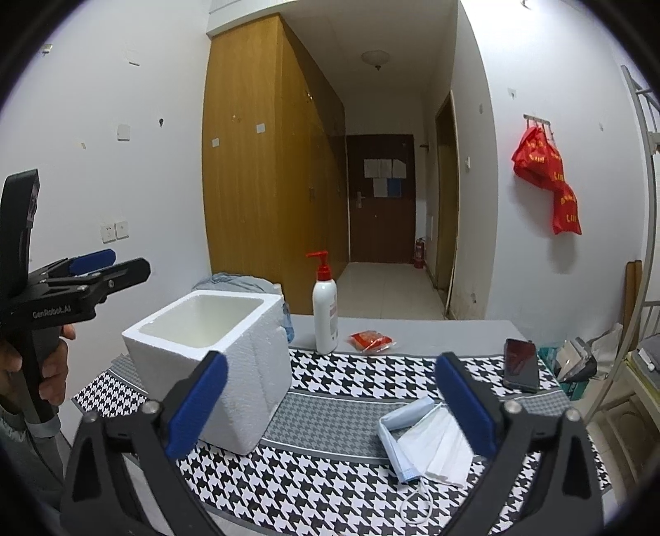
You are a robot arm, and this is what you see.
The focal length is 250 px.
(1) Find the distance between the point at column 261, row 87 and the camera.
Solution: 48.8 inches.
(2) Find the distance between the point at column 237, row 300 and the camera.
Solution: 14.5 inches.
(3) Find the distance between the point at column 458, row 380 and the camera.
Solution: 3.3 inches.
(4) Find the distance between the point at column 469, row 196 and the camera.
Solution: 61.3 inches.
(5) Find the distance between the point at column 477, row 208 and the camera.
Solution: 55.7 inches.
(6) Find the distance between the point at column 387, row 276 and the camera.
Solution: 133.2 inches.
